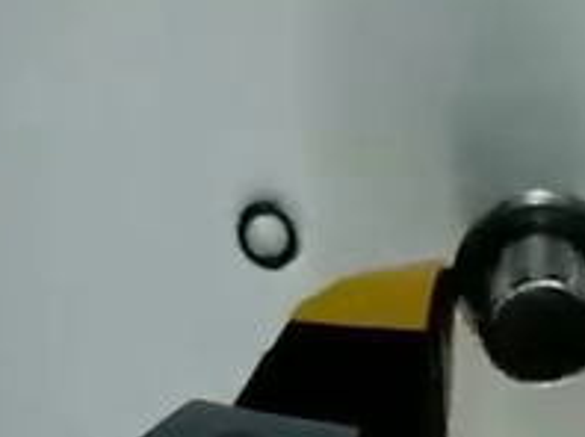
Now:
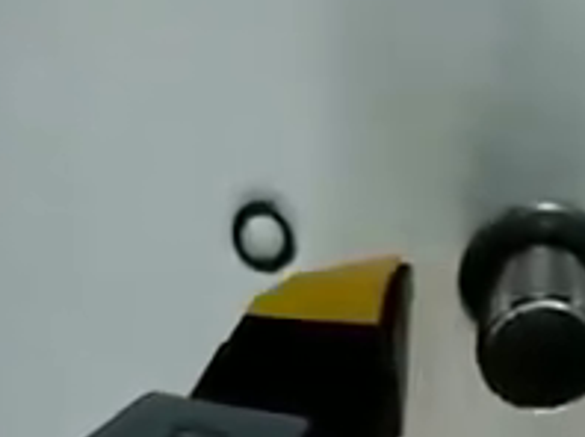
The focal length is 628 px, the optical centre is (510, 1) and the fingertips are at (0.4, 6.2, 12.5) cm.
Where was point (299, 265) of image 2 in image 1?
[315, 264]
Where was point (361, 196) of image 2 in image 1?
[360, 193]
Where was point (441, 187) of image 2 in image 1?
[436, 182]
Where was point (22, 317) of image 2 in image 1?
[33, 330]
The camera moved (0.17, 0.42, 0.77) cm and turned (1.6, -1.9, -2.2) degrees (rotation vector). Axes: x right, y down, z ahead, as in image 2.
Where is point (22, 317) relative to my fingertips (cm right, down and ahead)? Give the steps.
Same point in image 1: (33, 330)
Lens distortion: too large to triangulate
Depth ≈ 13.7 cm
Right of the camera ≈ -15.8 cm
Down from the camera ≈ 10.2 cm
Offset = (right, down, depth) - fingertips = (-15.8, 10.2, 13.7) - (0.4, 6.2, 12.5) = (-16.2, 4.0, 1.2) cm
Would closing now pinch that exact spot? no
